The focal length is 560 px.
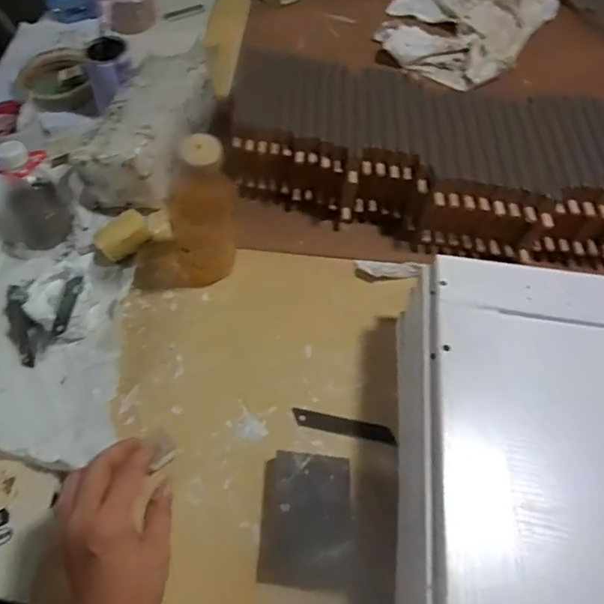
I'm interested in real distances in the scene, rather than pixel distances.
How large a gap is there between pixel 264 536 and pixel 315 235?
366 mm

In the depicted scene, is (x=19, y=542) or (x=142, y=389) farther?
(x=142, y=389)

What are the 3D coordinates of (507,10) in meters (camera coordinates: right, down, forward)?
(0.353, -0.504, 0.975)

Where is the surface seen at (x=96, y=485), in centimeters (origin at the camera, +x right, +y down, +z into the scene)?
(-15.4, 13.5, 42.1)

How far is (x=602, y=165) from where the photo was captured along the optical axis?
639mm

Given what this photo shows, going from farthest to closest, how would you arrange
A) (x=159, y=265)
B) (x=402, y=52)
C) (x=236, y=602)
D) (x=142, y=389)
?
(x=402, y=52) → (x=159, y=265) → (x=142, y=389) → (x=236, y=602)

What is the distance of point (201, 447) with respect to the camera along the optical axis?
56.6 cm

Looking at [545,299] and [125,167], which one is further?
[125,167]

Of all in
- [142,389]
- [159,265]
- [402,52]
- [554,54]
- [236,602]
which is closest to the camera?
[236,602]

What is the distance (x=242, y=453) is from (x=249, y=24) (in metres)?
0.75

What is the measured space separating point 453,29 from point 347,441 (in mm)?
736

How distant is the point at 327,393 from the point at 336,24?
67.1 centimetres

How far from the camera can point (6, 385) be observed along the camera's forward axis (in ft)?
1.93

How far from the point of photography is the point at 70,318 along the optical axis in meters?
0.58

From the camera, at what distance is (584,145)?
66.1cm

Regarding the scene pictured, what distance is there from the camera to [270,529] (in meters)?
0.53

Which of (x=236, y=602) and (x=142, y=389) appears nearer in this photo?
(x=236, y=602)

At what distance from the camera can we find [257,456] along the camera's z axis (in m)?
0.57

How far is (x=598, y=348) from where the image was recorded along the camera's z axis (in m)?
0.53

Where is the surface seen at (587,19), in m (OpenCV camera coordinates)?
(0.502, -0.501, 1.020)

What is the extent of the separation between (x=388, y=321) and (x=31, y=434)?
39.5 cm

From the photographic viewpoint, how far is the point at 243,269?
2.204ft

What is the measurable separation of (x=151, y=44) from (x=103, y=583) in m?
0.78
